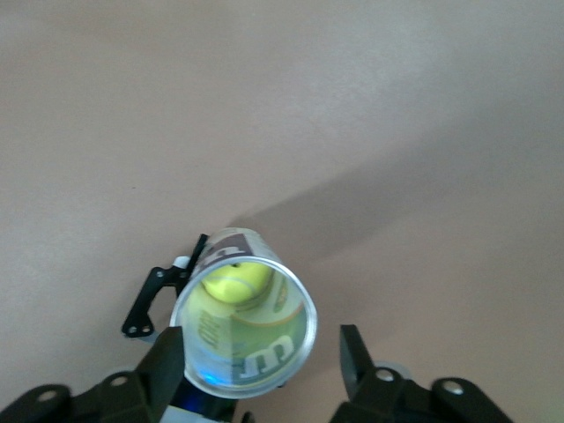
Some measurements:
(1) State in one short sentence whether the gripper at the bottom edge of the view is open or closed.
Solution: The gripper is open, with its two fingers apart.
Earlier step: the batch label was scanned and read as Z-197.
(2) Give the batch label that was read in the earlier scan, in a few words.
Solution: Batch label Z-197
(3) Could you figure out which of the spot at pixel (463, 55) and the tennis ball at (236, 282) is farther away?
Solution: spot at pixel (463, 55)
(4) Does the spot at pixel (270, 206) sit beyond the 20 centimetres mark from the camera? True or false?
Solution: true
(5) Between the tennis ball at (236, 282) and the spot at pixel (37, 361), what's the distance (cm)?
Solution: 25.6
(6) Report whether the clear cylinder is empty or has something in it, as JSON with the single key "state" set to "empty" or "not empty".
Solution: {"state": "not empty"}
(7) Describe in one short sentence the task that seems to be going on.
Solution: The robot seems to be handling a clear tube with a tennis ball inside.
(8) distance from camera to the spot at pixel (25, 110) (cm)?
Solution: 34.3
